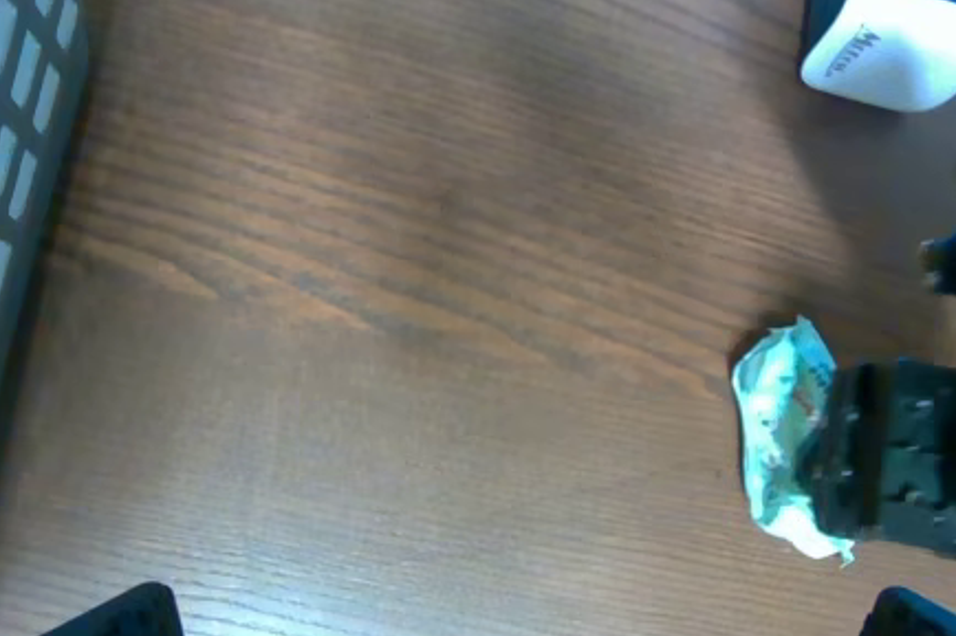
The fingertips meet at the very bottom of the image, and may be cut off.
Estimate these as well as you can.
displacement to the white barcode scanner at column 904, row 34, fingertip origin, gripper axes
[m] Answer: right: 0.195 metres / up: 0.070 metres / forward: 0.326 metres
